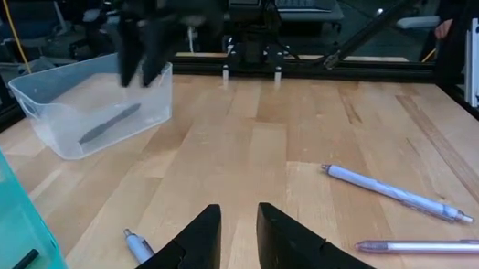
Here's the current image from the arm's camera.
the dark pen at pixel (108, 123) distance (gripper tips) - 32.4 centimetres.
